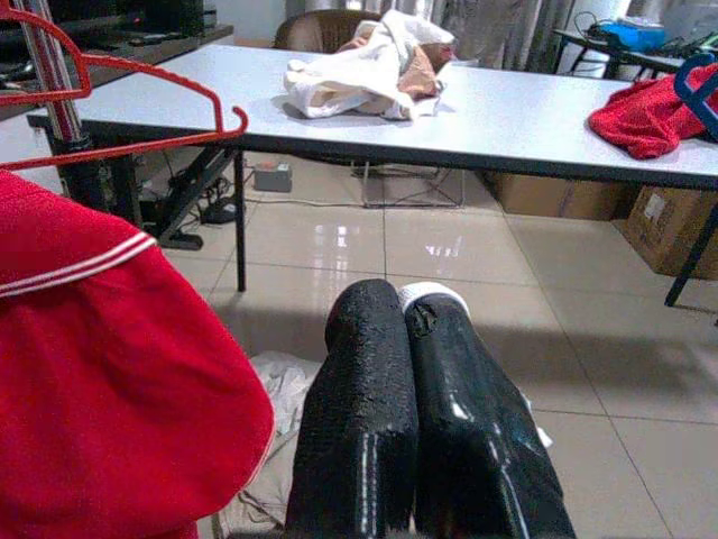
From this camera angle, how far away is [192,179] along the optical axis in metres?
0.742

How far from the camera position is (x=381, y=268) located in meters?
1.624

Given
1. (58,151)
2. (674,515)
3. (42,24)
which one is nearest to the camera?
(42,24)

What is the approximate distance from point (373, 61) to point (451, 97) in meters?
0.209

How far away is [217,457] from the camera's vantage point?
248mm

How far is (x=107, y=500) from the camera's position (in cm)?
21.6

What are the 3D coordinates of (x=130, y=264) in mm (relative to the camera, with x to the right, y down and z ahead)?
(-108, -4, 211)

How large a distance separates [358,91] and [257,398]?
1.507ft

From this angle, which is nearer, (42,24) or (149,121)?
(42,24)

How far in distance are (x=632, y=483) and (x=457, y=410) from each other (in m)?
1.192

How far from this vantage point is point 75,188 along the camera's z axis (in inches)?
16.30

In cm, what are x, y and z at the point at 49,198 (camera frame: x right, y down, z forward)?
(-13.4, -3.2, 19.5)

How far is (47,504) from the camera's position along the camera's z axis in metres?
0.206

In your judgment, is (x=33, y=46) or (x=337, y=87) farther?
(x=337, y=87)

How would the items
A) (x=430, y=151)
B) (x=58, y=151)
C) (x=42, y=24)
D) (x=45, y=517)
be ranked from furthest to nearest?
(x=430, y=151), (x=58, y=151), (x=42, y=24), (x=45, y=517)

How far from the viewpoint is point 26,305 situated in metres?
0.194

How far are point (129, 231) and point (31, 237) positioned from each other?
3.7 cm

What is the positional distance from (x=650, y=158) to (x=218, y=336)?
0.583 metres

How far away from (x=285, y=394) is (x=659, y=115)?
0.888 m

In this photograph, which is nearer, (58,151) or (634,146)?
(58,151)

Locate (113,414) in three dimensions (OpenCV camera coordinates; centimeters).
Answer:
(-12.1, 6.9, 22.1)

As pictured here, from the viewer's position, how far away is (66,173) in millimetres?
408

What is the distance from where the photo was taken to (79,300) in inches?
8.03
